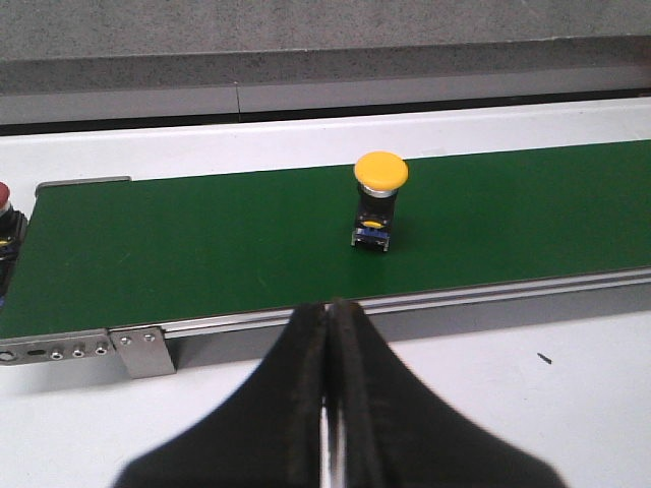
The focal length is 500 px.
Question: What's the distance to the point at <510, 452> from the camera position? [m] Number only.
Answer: 0.062

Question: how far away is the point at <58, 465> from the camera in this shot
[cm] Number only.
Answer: 34.5

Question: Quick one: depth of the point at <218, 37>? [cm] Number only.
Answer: 55.0

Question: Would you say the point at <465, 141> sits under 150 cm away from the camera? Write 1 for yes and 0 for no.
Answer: 1

